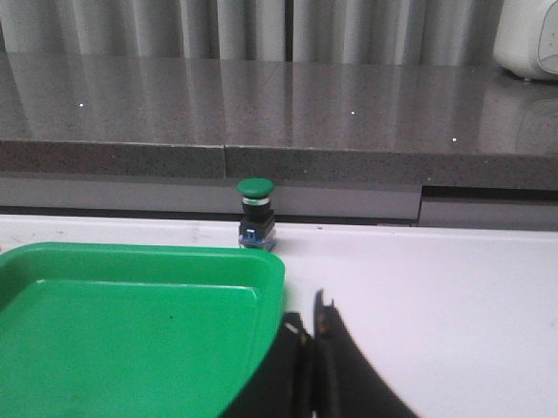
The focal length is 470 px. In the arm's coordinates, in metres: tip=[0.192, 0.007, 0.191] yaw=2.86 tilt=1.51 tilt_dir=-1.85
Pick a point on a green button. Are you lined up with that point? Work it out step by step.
Green button: at (253, 188)
Spot straight below the gripper: below the picture
Gap right in the picture ≈ -0.058 m
Gap up in the picture ≈ 0.344 m
Picture right, in the arm's axes = (cos(yaw), sin(yaw)) = (cos(2.86), sin(2.86)) = (-0.961, 0.278)
Picture up, in the arm's axes = (-sin(yaw), cos(yaw)) = (-0.278, -0.961)
Move = gap right × picture right + gap up × picture up = -0.058 × (-0.961, 0.278) + 0.344 × (-0.278, -0.961) = (-0.040, -0.347) m
New position = tip + move = (0.192, 0.007) + (-0.040, -0.347) = (0.152, -0.340) m
Length of the move = √((-0.040)² + (-0.347)²) = 0.349 m
Lined up (within 0.02 m)? 0.349 ≥ 0.02, so no
